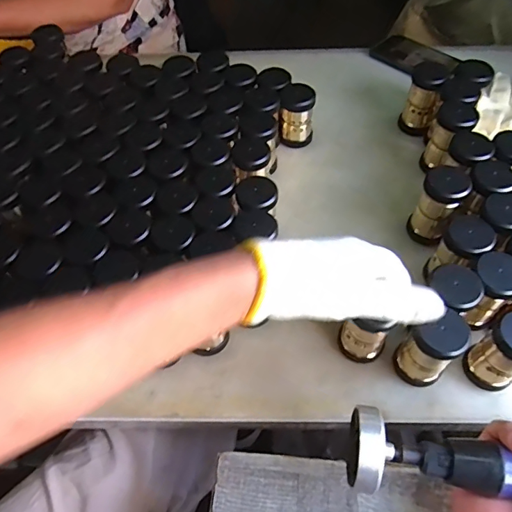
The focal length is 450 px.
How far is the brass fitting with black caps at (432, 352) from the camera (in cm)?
41.0
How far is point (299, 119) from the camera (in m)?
0.589
